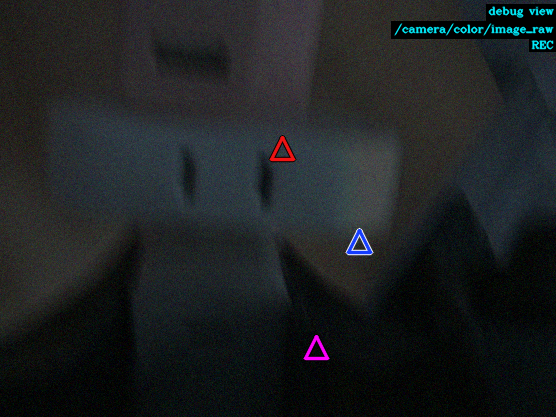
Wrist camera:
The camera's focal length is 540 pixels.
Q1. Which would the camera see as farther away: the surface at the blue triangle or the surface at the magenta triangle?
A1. The surface at the blue triangle

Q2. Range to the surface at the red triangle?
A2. 9.2 centimetres

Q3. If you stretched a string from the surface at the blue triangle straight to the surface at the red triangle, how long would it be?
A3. 33.9 centimetres

